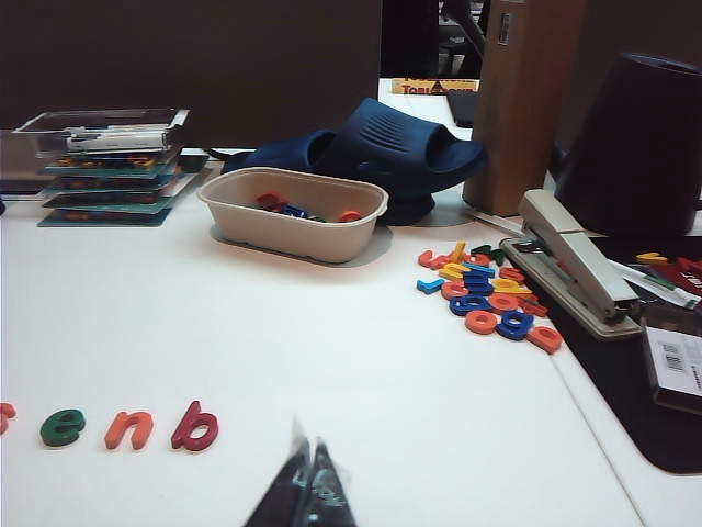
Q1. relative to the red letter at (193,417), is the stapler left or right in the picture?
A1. right

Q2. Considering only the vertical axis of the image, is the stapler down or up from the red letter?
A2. up

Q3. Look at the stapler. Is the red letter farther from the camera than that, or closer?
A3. closer

